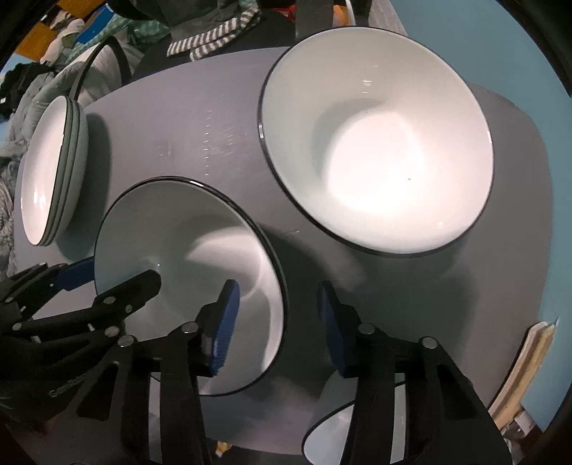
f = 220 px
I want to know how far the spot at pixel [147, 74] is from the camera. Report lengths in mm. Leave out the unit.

376

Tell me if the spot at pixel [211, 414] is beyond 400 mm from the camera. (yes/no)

No.

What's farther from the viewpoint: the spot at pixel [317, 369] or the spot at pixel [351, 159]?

spot at pixel [317, 369]

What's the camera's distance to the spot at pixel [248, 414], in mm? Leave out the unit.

160

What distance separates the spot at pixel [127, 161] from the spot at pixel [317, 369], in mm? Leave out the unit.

235

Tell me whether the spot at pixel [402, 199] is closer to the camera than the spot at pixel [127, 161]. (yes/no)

Yes.

